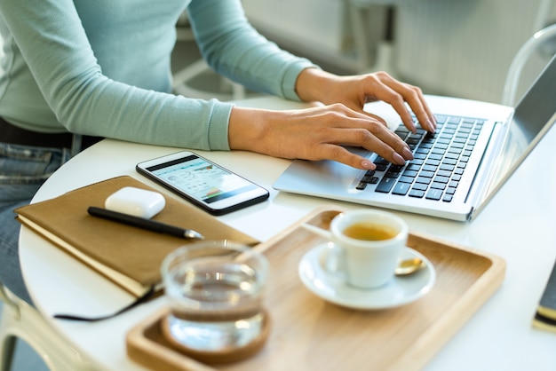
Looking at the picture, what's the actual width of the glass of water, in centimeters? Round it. Around 9 centimeters across.
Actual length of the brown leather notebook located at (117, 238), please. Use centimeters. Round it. It's about 22 centimeters long.
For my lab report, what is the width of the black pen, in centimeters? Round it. Around 1 centimeter across.
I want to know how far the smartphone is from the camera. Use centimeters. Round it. Depth: 108 centimeters.
